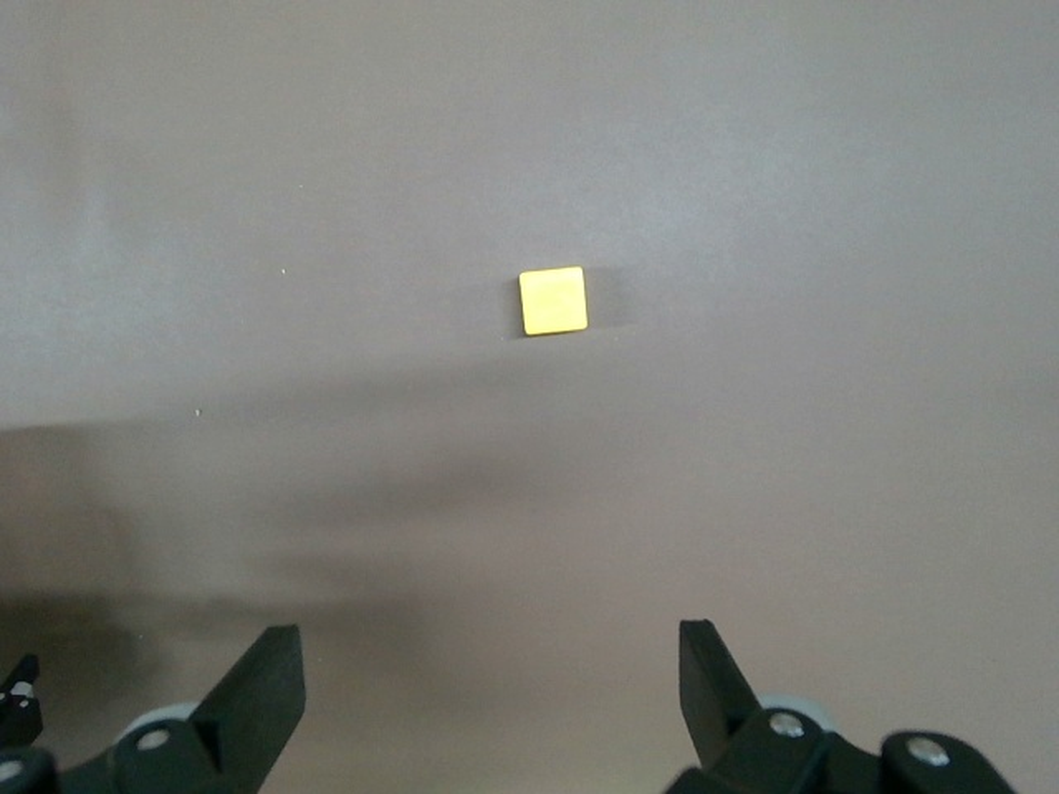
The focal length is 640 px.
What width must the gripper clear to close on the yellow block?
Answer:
5.1cm
